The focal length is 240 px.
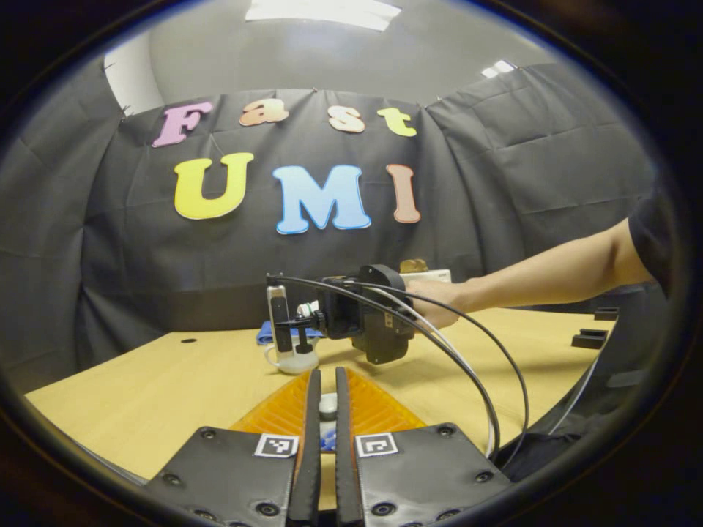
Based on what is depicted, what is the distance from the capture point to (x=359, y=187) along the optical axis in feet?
3.305

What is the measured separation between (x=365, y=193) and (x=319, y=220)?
26.4 cm

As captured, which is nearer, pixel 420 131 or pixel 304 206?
pixel 304 206

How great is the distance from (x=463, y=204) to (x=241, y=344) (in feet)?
3.960

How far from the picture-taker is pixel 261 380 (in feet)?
1.248

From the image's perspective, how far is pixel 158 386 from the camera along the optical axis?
0.276 metres

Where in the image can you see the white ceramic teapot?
[295, 360]

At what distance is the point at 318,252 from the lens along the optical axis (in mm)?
913

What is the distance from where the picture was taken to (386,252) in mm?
1006

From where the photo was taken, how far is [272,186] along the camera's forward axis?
0.887m

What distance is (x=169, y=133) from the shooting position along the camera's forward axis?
74.1 cm

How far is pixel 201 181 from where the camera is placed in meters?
0.787

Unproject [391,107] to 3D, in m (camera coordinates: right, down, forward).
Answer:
(0.292, -1.125, 1.169)

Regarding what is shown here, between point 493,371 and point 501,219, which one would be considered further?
point 501,219

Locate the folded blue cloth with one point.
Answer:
[266, 334]

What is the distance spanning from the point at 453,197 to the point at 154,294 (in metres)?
1.475

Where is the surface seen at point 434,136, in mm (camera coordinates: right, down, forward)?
(525, -864, 1156)

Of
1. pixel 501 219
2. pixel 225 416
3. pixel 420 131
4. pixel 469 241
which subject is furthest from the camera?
pixel 420 131

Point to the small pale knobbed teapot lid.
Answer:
(328,405)

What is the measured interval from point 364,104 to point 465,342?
4.862ft
